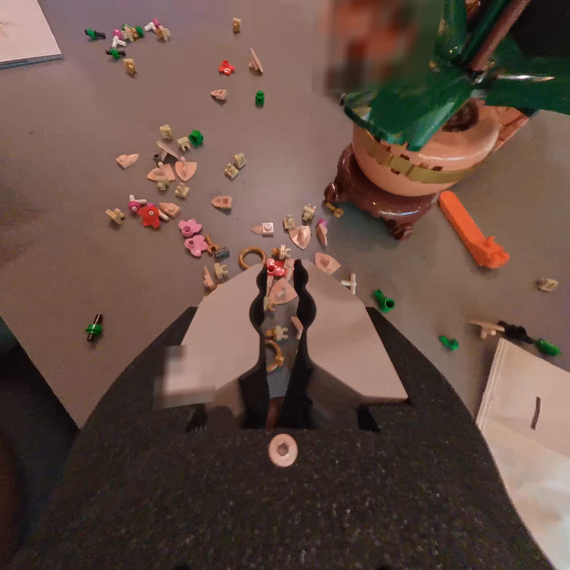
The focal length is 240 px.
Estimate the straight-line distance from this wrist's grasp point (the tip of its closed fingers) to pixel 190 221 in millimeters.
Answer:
79

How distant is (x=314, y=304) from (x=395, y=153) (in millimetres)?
97

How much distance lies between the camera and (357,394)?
2.50 inches

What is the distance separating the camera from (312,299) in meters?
0.10

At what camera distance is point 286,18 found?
0.917 feet

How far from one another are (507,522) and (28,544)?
85 millimetres

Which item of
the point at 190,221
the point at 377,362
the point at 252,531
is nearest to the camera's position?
the point at 252,531

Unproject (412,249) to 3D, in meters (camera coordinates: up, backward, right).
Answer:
(0.027, -0.185, 0.099)

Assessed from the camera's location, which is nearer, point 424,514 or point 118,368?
point 424,514

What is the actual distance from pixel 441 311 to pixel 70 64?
14.73 inches

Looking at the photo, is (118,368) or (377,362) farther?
(118,368)

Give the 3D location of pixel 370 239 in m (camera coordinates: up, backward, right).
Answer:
(0.035, -0.184, 0.066)

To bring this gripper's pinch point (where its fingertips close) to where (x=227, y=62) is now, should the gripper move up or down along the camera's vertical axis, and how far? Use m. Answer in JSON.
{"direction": "up", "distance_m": 0.206}

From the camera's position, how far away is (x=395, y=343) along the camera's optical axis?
0.259 ft

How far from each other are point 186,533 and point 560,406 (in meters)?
0.20

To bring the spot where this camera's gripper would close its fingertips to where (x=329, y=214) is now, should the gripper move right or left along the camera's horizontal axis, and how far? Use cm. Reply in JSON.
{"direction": "right", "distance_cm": 3.6}

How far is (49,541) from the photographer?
0.135 feet

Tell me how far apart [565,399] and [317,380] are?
0.18 meters

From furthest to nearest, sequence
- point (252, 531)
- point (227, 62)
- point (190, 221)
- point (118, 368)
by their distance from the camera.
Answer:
point (227, 62)
point (190, 221)
point (118, 368)
point (252, 531)

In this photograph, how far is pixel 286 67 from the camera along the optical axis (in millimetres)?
247

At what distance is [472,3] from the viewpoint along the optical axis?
0.523 ft

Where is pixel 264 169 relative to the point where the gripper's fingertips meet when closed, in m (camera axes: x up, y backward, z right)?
(0.085, -0.054, -0.016)

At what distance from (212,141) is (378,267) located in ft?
0.56

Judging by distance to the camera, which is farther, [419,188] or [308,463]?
[419,188]

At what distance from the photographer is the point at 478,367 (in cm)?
15.7

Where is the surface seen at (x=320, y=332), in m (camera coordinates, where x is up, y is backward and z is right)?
(-0.016, -0.083, 0.012)

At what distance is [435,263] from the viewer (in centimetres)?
18.3
